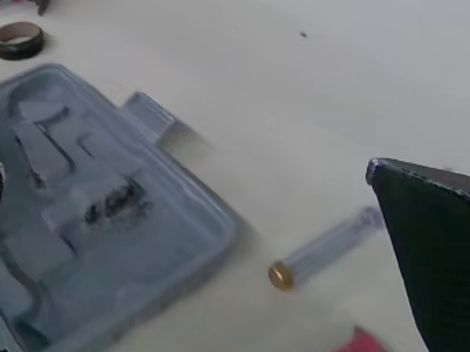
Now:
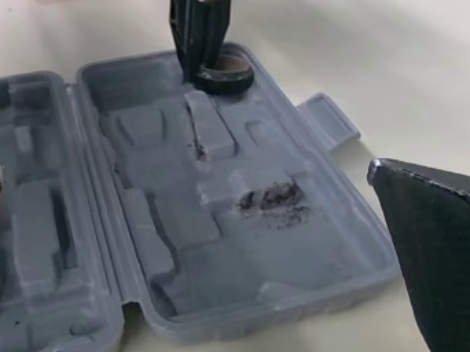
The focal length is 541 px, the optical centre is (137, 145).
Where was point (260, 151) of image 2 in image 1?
[98, 160]
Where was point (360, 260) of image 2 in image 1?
[205, 237]
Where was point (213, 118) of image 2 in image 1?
[44, 143]
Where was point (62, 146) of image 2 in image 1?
out of view
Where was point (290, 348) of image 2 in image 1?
[160, 339]
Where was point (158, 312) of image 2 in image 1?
out of view
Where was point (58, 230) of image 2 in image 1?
out of view
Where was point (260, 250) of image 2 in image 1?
[115, 256]
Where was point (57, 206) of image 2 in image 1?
out of view
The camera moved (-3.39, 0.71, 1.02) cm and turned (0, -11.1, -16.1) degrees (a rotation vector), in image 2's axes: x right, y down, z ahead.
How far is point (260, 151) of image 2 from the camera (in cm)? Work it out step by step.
Same point in image 1: (98, 160)
Lens distortion: small
With the camera's turn undone = (98, 160) rotated by (0, 11.1, 16.1) degrees = (199, 163)
Shift in x = 199 - 260 = -61 px
Pixels from centre = 199 - 137 = 62 px
Depth = (focal length · move right - pixels from centre · move ahead) / shift = (541 · (-3.39) - 62 · 1.02) / (-61) = (-1833.99 - 63.24) / (-61) = -1897.23 / (-61) = 31.1 cm
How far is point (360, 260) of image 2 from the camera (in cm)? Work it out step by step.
Same point in image 1: (205, 237)
Lens distortion: small
With the camera's turn undone = (205, 237) rotated by (0, 11.1, 16.1) degrees = (284, 272)
Shift in x = 284 - 360 = -76 px
Pixels from centre = 284 - 137 = 147 px
Depth = (focal length · move right - pixels from centre · move ahead) / shift = (541 · (-3.39) - 147 · 1.02) / (-76) = (-1833.99 - 149.94) / (-76) = -1983.93 / (-76) = 26.1 cm
